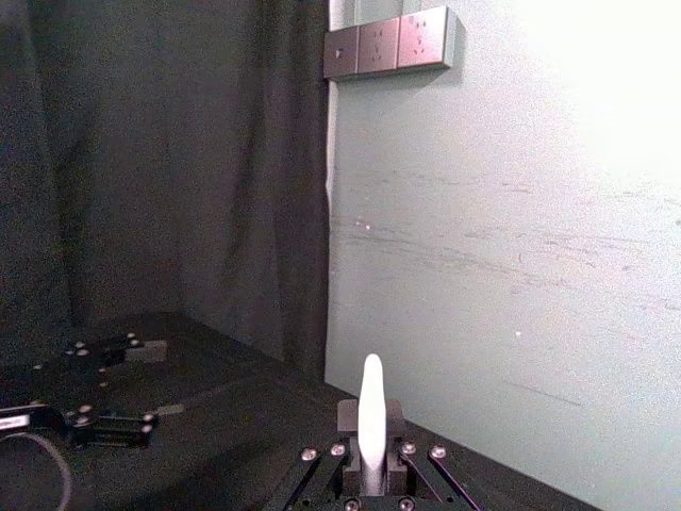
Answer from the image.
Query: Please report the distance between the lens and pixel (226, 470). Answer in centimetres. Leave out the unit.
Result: 40.0
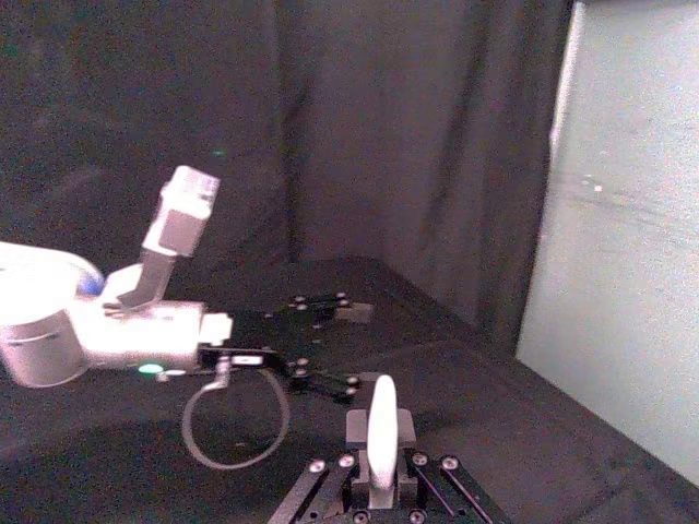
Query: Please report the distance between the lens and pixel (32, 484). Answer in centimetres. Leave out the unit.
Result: 35.9
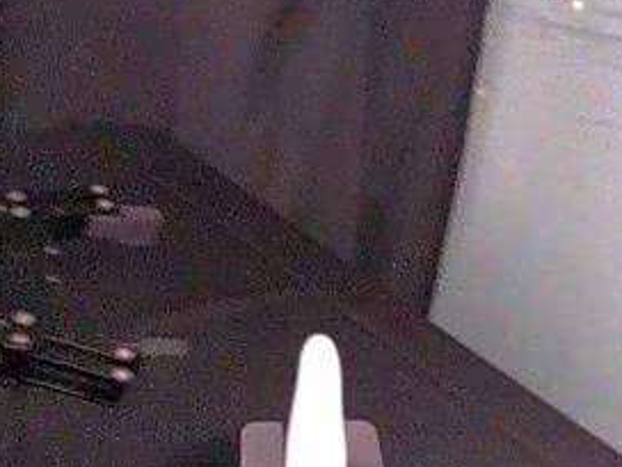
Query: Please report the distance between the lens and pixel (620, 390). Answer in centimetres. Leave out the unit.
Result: 86.8
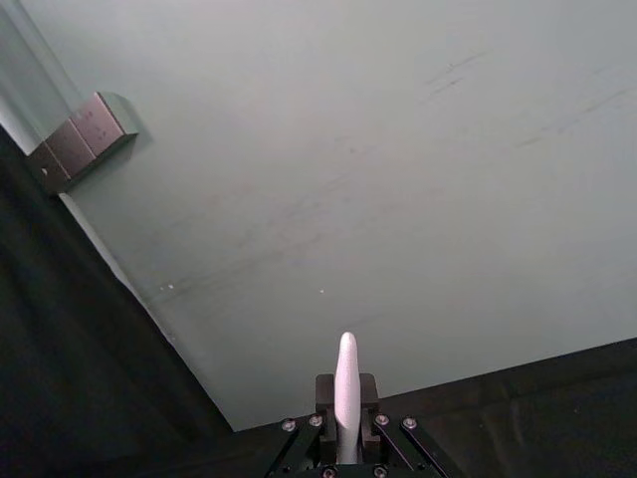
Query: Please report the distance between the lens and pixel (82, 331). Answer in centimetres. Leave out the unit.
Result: 82.1
